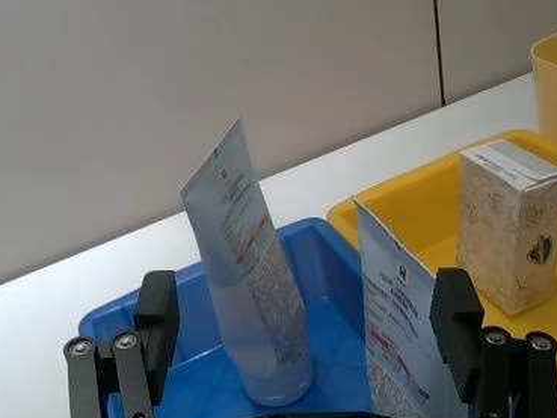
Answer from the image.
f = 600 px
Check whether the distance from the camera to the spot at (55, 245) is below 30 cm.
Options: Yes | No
No

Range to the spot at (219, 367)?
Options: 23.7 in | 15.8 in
15.8 in

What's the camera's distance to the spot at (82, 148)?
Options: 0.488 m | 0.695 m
0.488 m

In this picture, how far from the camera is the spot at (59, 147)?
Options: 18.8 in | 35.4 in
18.8 in

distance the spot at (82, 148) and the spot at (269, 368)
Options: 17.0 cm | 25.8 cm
25.8 cm

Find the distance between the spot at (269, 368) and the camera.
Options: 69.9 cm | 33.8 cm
33.8 cm

